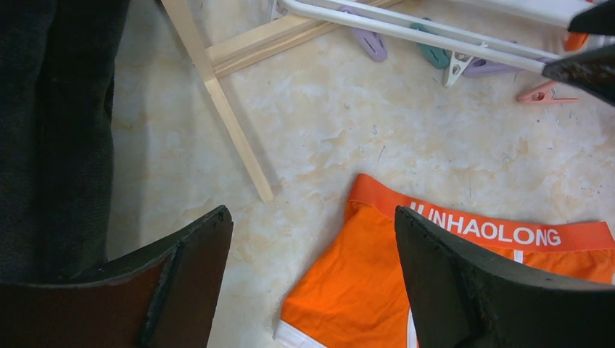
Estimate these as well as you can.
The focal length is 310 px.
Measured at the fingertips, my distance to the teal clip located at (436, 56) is 0.267 metres.
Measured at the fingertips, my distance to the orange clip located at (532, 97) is 0.334 metres.
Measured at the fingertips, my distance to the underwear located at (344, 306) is 0.187 metres.
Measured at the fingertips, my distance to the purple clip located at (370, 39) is 0.236 metres.
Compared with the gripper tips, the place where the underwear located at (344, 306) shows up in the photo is lower.
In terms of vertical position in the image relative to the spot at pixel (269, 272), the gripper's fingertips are further up.
